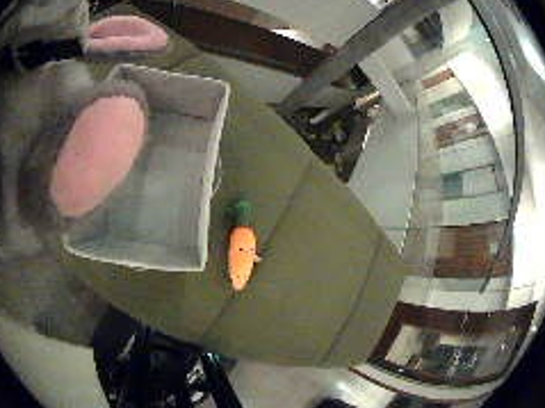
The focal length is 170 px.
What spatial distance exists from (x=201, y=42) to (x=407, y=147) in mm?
4801

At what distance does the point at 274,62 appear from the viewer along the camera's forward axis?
11.839ft

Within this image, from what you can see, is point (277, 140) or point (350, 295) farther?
point (350, 295)

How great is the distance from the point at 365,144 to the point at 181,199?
17.693 feet

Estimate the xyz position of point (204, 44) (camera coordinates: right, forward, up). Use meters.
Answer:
(-1.258, 2.197, 2.977)

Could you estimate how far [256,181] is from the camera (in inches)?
18.85

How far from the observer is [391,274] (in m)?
0.859

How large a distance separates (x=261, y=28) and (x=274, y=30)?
0.410m

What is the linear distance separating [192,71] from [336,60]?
179.86 inches

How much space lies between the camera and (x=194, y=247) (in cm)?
36.3

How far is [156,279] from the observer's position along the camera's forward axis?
1.114 feet

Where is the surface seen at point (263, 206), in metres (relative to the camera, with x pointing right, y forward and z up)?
(-0.026, 0.486, -0.007)

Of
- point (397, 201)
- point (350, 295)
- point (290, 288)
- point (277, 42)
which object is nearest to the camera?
point (290, 288)

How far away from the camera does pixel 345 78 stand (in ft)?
15.274

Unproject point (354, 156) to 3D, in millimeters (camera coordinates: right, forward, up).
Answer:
(2561, 4877, 1426)

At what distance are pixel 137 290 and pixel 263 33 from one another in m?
5.203

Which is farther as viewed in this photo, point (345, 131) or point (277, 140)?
point (345, 131)

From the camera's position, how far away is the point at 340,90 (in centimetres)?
464.9

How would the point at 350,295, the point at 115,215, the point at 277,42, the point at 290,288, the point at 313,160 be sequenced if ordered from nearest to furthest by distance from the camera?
the point at 115,215 < the point at 290,288 < the point at 313,160 < the point at 350,295 < the point at 277,42

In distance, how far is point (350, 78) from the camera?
15.473 feet

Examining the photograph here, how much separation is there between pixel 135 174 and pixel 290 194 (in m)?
0.432

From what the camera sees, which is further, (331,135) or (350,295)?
(331,135)

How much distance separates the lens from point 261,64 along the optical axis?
11.153 ft
